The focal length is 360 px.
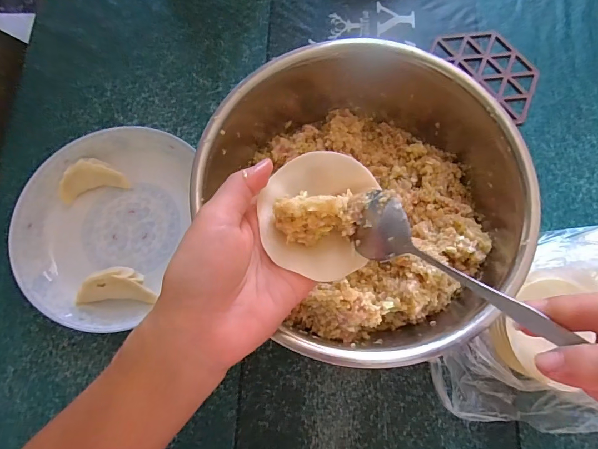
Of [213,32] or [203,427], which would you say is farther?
[213,32]

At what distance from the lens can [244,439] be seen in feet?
1.065

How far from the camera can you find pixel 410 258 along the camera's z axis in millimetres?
278

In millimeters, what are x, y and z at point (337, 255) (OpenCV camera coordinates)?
(23, 19, 222)

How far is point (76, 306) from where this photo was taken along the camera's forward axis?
0.335 m

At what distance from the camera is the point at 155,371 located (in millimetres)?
181

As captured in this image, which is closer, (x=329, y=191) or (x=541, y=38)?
(x=329, y=191)

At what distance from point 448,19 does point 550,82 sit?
0.141 meters

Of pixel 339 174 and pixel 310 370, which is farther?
pixel 310 370

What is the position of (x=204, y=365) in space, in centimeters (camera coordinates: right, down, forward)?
(-4.9, 7.2, 18.6)

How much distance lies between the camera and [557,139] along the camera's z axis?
400mm

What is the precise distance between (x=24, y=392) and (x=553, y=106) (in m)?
0.621

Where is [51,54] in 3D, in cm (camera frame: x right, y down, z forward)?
(-30.1, -20.8, 44.1)

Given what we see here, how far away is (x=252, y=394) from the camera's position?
0.334 meters

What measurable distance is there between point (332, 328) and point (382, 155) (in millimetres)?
174

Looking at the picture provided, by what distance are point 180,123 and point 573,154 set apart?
0.436 meters

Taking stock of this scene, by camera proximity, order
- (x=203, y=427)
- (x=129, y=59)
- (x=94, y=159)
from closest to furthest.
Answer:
(x=203, y=427) < (x=94, y=159) < (x=129, y=59)

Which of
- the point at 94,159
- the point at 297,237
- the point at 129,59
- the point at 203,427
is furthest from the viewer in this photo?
the point at 129,59

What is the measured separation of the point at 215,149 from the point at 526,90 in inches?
14.25

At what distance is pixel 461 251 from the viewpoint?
0.911 ft

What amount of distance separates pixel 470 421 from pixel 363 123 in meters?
0.298

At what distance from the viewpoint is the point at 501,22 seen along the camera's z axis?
44.3 centimetres

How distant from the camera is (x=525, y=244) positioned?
26.1 centimetres
